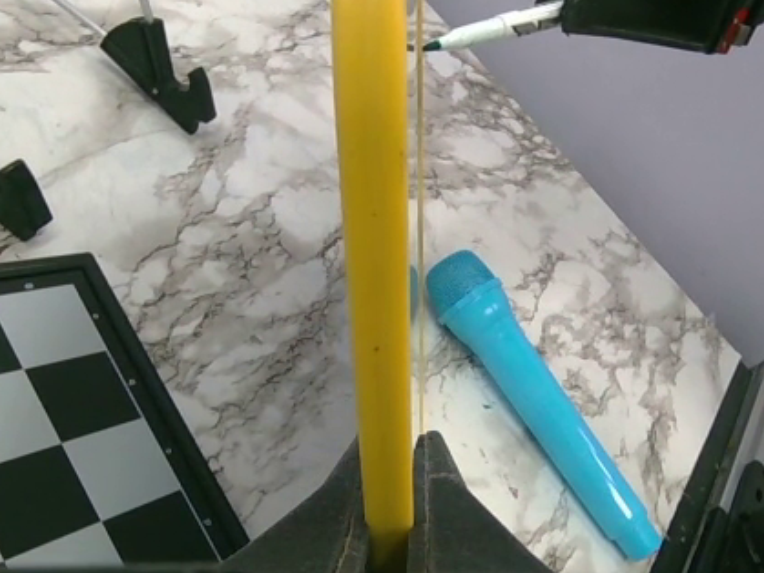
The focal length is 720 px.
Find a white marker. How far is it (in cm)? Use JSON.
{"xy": [515, 22], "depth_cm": 27.7}
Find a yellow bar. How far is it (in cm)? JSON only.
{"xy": [369, 57], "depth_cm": 6.5}
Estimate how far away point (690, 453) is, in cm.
59.7
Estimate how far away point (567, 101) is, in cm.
79.0
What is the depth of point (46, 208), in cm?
34.0
